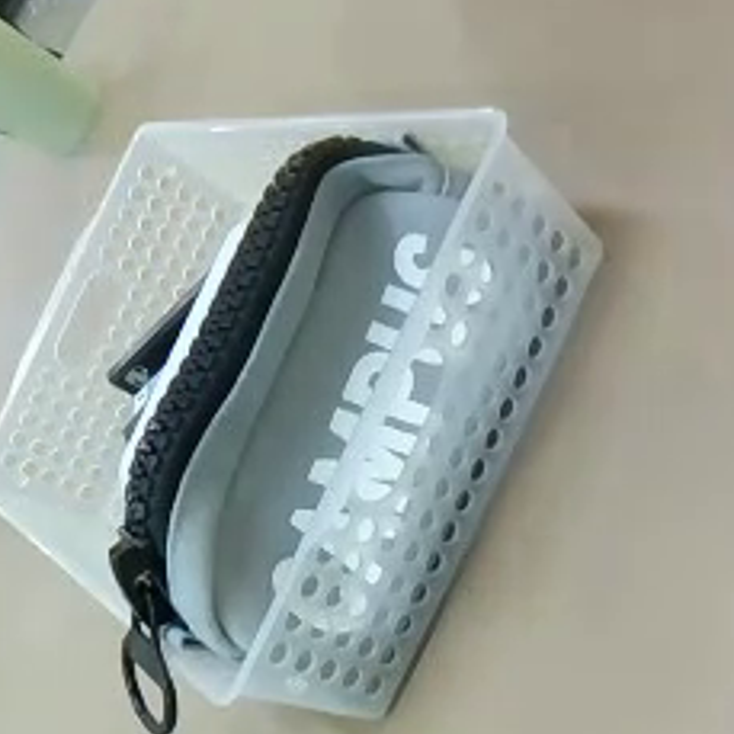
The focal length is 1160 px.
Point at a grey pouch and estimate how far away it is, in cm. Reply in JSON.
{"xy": [235, 434], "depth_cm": 39.3}
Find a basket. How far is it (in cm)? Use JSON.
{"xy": [472, 325], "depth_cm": 37.4}
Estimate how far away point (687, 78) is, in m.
0.393
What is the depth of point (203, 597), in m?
0.378
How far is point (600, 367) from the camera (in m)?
0.384
